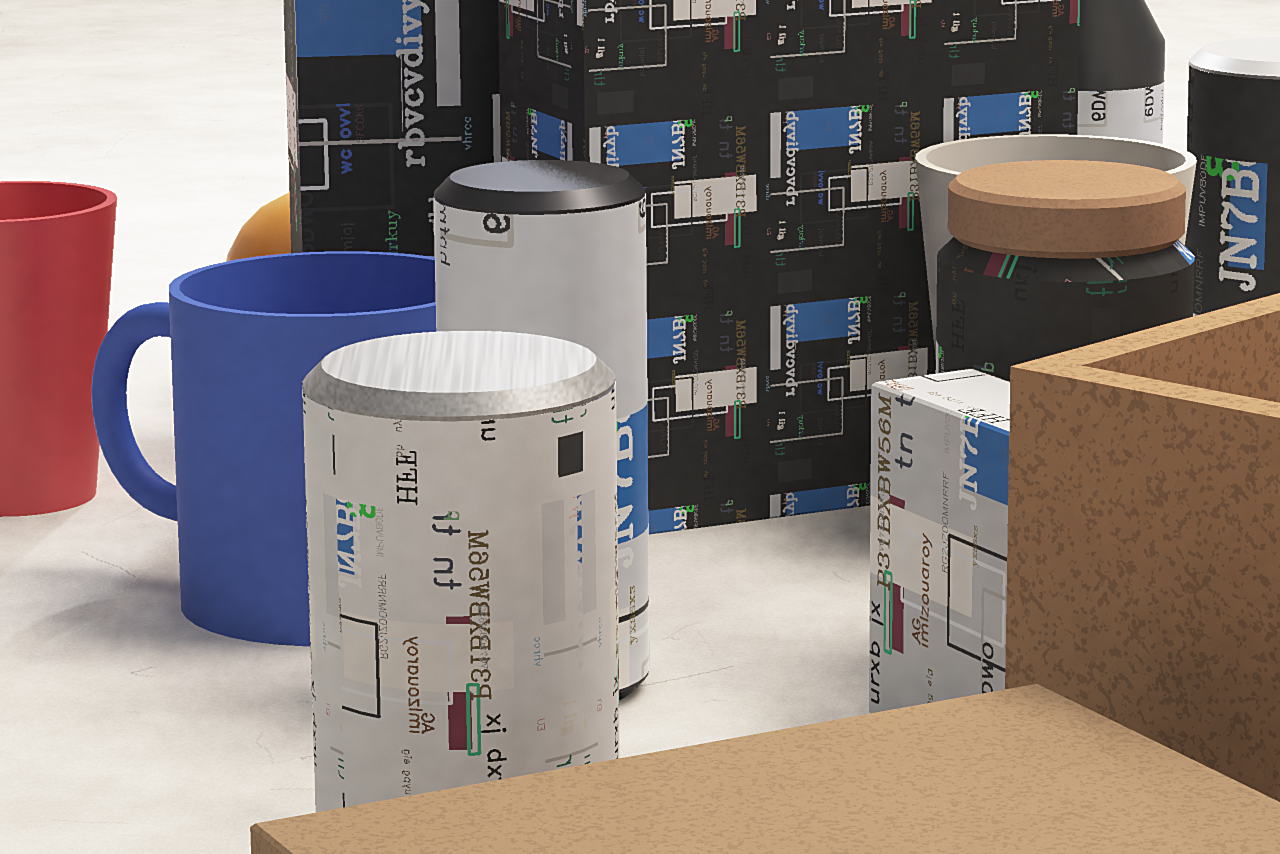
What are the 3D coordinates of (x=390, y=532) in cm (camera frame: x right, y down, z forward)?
(-5.1, 2.2, 76.3)

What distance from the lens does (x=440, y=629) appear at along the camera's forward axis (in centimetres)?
76.5

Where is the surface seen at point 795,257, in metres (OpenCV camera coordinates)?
(0.046, -0.050, 1.103)

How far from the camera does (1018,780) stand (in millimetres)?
708

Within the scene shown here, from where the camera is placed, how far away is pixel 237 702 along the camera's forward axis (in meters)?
0.952

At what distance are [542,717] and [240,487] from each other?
0.787 feet

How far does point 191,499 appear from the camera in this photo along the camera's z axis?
1009mm

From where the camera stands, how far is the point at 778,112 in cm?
109.0

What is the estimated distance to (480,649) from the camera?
0.766 m

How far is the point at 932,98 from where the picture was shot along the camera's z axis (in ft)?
3.643

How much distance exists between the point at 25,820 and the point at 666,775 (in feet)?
0.712

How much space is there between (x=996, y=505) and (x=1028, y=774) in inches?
6.74

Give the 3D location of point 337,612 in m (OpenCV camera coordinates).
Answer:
(-0.063, 0.039, 0.776)

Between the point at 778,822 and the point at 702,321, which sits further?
the point at 702,321

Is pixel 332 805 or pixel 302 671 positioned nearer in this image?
pixel 332 805

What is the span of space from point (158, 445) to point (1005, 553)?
16.41 inches

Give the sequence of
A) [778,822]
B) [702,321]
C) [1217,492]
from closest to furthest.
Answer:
1. [778,822]
2. [1217,492]
3. [702,321]

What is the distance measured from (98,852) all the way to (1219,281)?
1.640 feet

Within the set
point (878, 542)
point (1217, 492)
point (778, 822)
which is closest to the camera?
point (778, 822)

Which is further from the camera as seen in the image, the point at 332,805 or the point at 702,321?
the point at 702,321

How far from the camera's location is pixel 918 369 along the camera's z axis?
1129 millimetres

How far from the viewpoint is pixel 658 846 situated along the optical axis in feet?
2.214

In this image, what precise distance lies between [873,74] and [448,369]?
0.354 m
